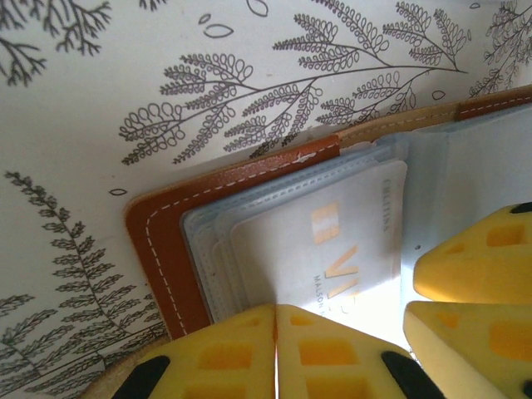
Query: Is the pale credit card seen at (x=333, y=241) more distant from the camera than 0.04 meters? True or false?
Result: True
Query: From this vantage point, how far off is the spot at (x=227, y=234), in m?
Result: 0.077
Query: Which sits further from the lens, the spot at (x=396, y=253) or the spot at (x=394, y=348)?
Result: spot at (x=396, y=253)
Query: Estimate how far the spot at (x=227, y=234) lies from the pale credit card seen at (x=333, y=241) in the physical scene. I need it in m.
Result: 0.032
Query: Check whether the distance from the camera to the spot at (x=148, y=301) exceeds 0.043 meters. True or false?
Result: True
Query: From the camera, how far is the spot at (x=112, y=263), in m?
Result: 0.074
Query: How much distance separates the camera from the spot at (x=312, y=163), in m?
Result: 0.086
